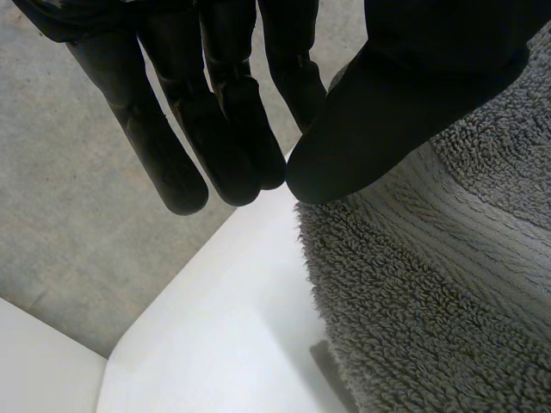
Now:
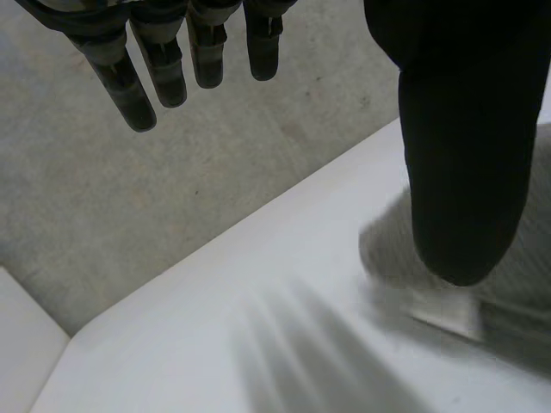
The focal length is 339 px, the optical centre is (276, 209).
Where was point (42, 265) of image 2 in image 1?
[48, 284]
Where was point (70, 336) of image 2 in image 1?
[105, 357]
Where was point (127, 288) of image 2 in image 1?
[156, 287]
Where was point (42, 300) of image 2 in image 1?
[61, 325]
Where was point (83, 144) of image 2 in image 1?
[54, 126]
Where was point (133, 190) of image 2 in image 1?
[132, 169]
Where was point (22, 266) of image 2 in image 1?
[25, 291]
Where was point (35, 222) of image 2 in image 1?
[24, 235]
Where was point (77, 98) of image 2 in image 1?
[29, 68]
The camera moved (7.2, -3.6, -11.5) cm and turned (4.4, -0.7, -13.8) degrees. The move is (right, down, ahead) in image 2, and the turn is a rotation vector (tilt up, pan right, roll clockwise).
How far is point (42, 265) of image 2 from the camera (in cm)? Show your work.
In image 1: (48, 284)
Lens distortion: small
With the camera's turn undone = (48, 284) rotated by (-4.4, 0.7, 13.8) degrees = (36, 254)
Disparity in y = 254 − 265 = -11 px
Pixels from centre = 254 − 209 = 45 px
Depth = (focal length × move down − pixels from centre × move ahead) / disparity = (339 × (-3.6) − 45 × (-11.5)) / (-11) = (-1220.4 − (-517.5)) / (-11) = -702.9 / (-11) = 63.9 cm
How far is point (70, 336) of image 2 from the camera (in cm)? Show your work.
In image 1: (105, 357)
Lens distortion: small
With the camera's turn undone = (105, 357) rotated by (-4.4, 0.7, 13.8) degrees = (70, 341)
Disparity in y = 341 − 336 = 5 px, too small to triangulate
Depth by eye ≈ 65.5 cm
